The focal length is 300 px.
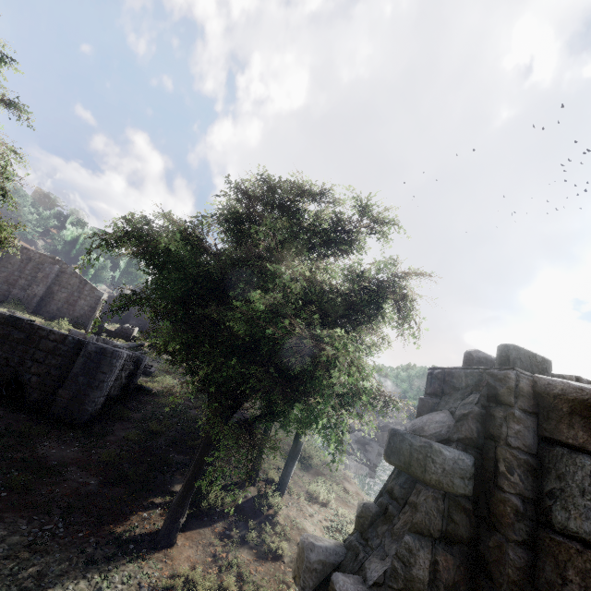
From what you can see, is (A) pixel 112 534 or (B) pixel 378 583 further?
(A) pixel 112 534

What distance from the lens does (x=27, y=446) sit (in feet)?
30.9

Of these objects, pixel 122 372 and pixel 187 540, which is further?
pixel 122 372

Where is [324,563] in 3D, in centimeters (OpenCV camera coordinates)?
(27, 252, 278)

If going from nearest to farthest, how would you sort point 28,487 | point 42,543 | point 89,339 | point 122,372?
1. point 42,543
2. point 28,487
3. point 122,372
4. point 89,339

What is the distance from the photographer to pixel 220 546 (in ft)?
26.2

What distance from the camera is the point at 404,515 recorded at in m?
2.73

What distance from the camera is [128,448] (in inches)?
428

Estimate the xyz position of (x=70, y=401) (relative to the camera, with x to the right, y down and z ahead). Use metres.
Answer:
(-8.98, 4.22, 11.80)

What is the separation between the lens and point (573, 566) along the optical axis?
7.61 feet

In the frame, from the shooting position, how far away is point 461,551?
263 centimetres

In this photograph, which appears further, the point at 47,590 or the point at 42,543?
the point at 42,543

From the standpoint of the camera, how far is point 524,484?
8.63 feet

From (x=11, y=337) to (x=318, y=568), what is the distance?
49.4 ft

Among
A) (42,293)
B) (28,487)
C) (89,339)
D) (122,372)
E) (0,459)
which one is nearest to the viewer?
(28,487)

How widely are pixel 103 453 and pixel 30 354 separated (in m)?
5.75

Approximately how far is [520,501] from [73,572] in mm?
8288

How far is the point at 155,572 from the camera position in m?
6.59

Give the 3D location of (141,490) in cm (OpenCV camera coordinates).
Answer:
(-467, 594, 898)

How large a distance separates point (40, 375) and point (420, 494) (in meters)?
14.9

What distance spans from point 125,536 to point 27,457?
4.16 metres

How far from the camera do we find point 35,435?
1009 centimetres

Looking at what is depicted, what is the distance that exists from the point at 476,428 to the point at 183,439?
41.0ft
